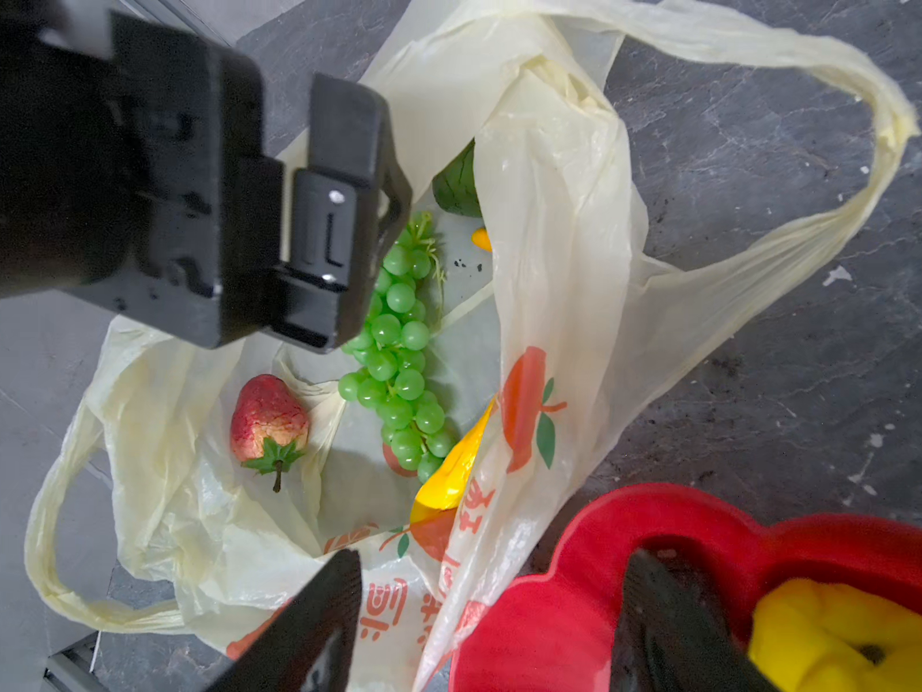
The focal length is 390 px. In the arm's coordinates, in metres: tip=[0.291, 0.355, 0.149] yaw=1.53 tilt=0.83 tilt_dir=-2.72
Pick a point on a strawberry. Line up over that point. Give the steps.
Strawberry: pixel (270, 420)
Going straight down, the gripper lands at: (578, 517)
Error right in the picture ≈ -0.227 m
Error up in the picture ≈ 0.050 m
Picture right, in the arm's axes = (cos(yaw), sin(yaw)) = (cos(1.53), sin(1.53)) = (0.041, 0.999)
Picture up, in the arm's axes = (-sin(yaw), cos(yaw)) = (-0.999, 0.041)
Move = error right · picture right + error up · picture up = -0.227 · (0.041, 0.999) + 0.050 · (-0.999, 0.041) = (-0.059, -0.225) m
New position = tip + move = (0.291, 0.355) + (-0.059, -0.225) = (0.232, 0.130) m
Distance to move = √((-0.059)² + (-0.225)²) = 0.233 m
Lined up to begin with (within 0.02 m)? 0.233 ≥ 0.02, so no
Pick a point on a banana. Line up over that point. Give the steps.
Banana: pixel (452, 467)
Going straight down, the gripper lands at: (578, 517)
Error right in the picture ≈ -0.080 m
Error up in the picture ≈ 0.019 m
Picture right, in the arm's axes = (cos(yaw), sin(yaw)) = (cos(1.53), sin(1.53)) = (0.041, 0.999)
Picture up, in the arm's axes = (-sin(yaw), cos(yaw)) = (-0.999, 0.041)
Move = error right · picture right + error up · picture up = -0.080 · (0.041, 0.999) + 0.019 · (-0.999, 0.041) = (-0.022, -0.079) m
New position = tip + move = (0.291, 0.355) + (-0.022, -0.079) = (0.269, 0.276) m
Distance to move = √((-0.022)² + (-0.079)²) = 0.082 m
Lined up to begin with (within 0.02 m)? 0.082 ≥ 0.02, so no
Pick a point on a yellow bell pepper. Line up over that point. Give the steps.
Yellow bell pepper: pixel (850, 635)
Going straight down, the gripper lands at: (578, 517)
Error right in the picture ≈ 0.088 m
Error up in the picture ≈ -0.029 m
Picture right, in the arm's axes = (cos(yaw), sin(yaw)) = (cos(1.53), sin(1.53)) = (0.041, 0.999)
Picture up, in the arm's axes = (-sin(yaw), cos(yaw)) = (-0.999, 0.041)
Move = error right · picture right + error up · picture up = 0.088 · (0.041, 0.999) + (-0.029) · (-0.999, 0.041) = (0.033, 0.087) m
New position = tip + move = (0.291, 0.355) + (0.033, 0.087) = (0.324, 0.442) m
Distance to move = √(0.033² + 0.087²) = 0.093 m
Lined up to begin with (within 0.02 m)? 0.093 ≥ 0.02, so no
